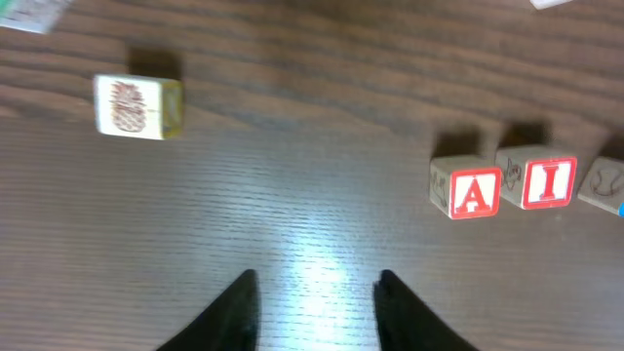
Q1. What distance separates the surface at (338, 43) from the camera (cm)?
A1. 18.1 cm.

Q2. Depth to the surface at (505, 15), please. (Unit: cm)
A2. That's 18.1 cm.

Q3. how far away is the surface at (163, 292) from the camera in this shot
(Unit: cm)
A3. Estimated at 22.3 cm.

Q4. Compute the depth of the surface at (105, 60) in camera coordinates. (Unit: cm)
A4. About 17.6 cm from the camera.

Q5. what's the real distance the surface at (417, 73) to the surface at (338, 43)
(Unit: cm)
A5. I'd say 5.0 cm.

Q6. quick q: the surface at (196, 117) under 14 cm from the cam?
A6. no

